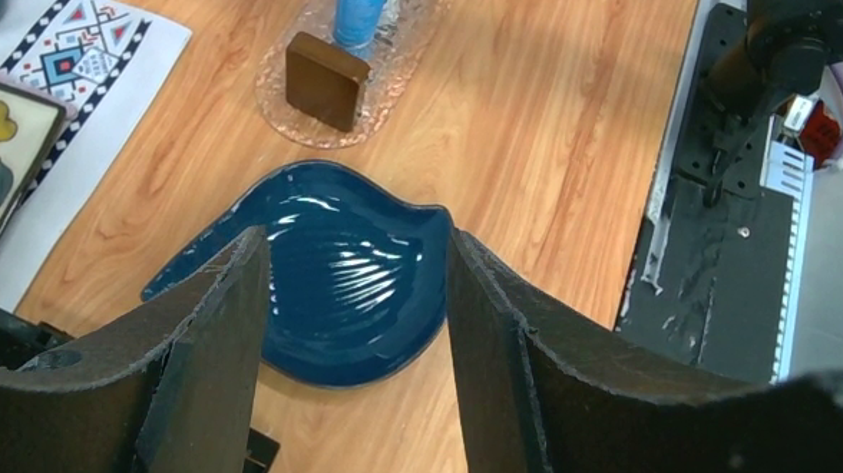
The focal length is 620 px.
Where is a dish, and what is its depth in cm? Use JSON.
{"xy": [357, 241], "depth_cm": 44.1}
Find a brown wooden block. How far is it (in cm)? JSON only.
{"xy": [323, 70], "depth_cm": 44.0}
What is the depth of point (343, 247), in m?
0.439
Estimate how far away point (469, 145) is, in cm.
51.2
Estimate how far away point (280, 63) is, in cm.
52.5
